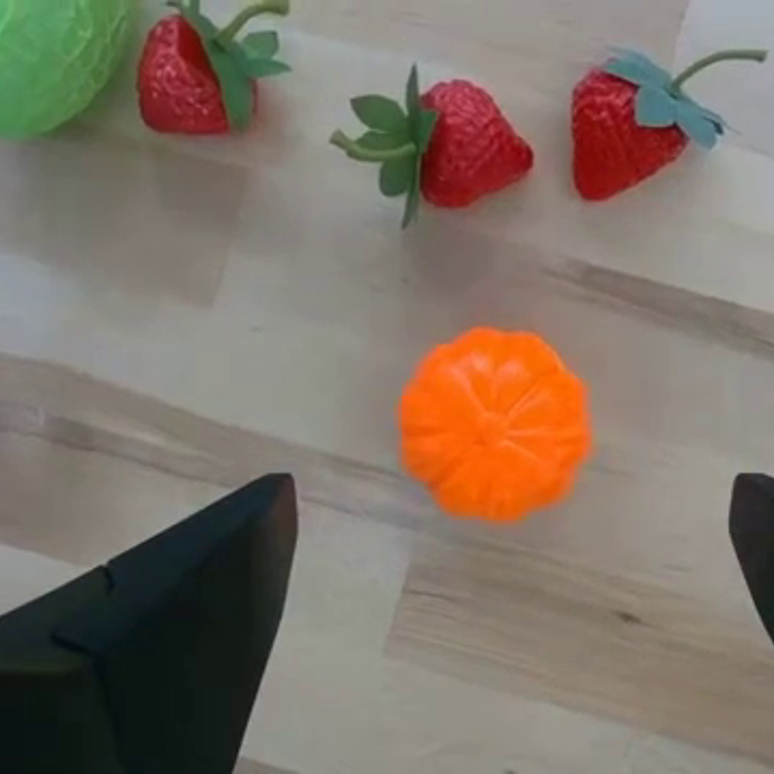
Sweeping your eyes across the image from left to right, which do you reach first, the strawberry at (450, 151) or the green ball? -> the green ball
Should someone behind the camera, looking the same way, grab the green ball with their right or left hand if they want to reach across their body? -> right
